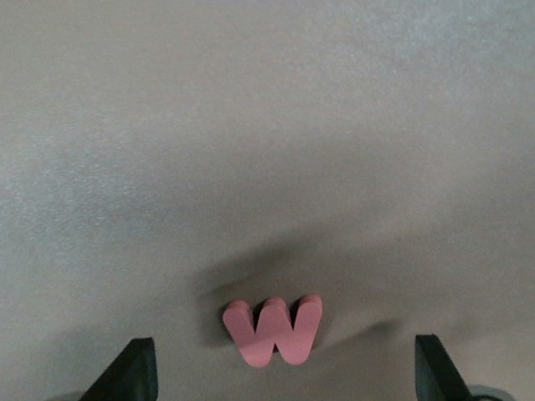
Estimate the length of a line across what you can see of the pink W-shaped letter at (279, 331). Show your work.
Actual size ≈ 3.2 cm
Edge pixels: (231, 335), (317, 328)
Size in the image = √((317 - 231)² + (335 - 328)²) = 86 px
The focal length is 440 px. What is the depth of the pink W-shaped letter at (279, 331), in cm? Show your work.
Depth = focal length × actual size / size in the image = 440 × 3.2 / 86 = 16.4 cm
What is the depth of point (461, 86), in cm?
15.3
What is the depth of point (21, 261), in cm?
16.6
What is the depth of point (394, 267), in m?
0.16
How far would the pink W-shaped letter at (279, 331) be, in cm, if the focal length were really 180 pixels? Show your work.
Depth = focal length × actual size / size in the image = 180 × 3.2 / 86 = 6.7 cm
